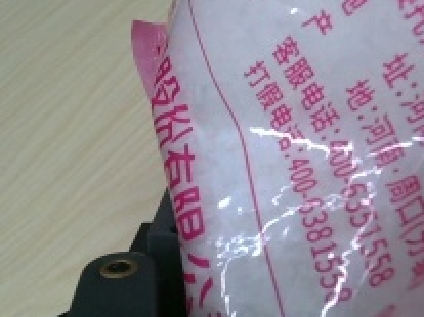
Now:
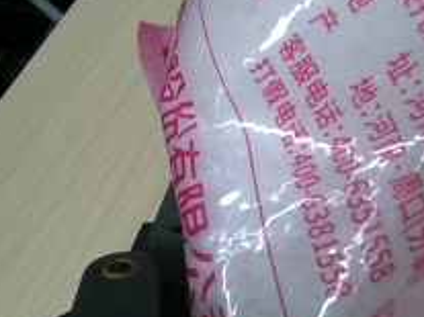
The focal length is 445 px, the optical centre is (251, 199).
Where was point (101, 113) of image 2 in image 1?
[57, 53]
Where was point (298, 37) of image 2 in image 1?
moved
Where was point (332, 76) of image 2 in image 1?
moved
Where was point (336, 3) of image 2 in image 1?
moved
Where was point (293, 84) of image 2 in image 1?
moved
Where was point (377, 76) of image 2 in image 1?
moved
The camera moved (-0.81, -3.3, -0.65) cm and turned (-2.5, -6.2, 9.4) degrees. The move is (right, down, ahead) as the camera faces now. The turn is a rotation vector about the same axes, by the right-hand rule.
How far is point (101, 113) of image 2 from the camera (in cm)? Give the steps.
In image 1: (57, 53)
Lens distortion: small
Corrected for the turn = (57, 53) rotated by (2.5, 6.2, -9.4) degrees = (88, 67)
Parallax in y = 67 - 113 = -46 px
Pixels from centre = 67 - 199 = -132 px
Depth = (focal length * move down - pixels from centre * move ahead) / parallax = (445 * (-3.3) - (-132) * (-0.65)) / (-46) = (-1468.5 - 85.8) / (-46) = -1554.3 / (-46) = 33.8 cm
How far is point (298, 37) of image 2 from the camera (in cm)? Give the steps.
In image 1: it moved, so can't triangulate
Depth by eye ≈ 8.2 cm
